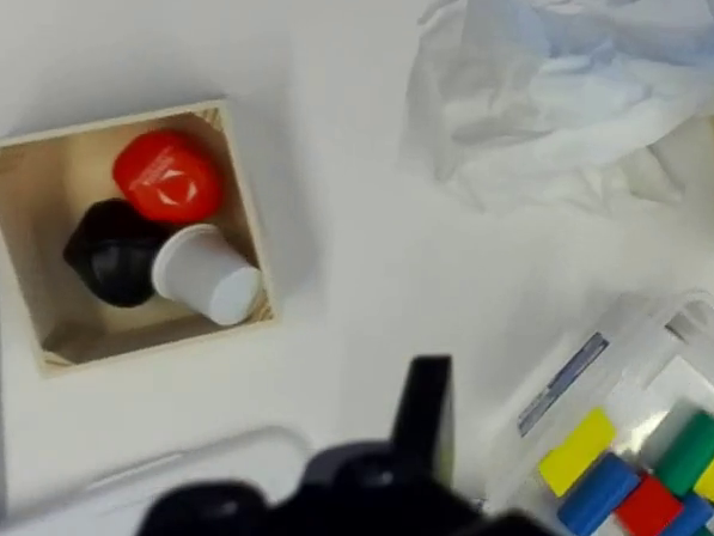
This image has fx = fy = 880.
What is the direct line distance between point (587, 117) and point (130, 241), in centimetres? Roughly is fine. 27 centimeters
Along the viewing direction, how far away is point (231, 163), in centimetres? Roughly is fine. 51 centimeters
Quick one: depth of point (347, 77), in centimetres? Roughly is fine. 56 centimeters
Please tell me the depth of point (587, 117) as seen from the camera. In centimetres, please. Roughly is fine. 51 centimeters
What's the camera's distance to point (539, 159), in centimetres? Roughly is fine. 52 centimeters
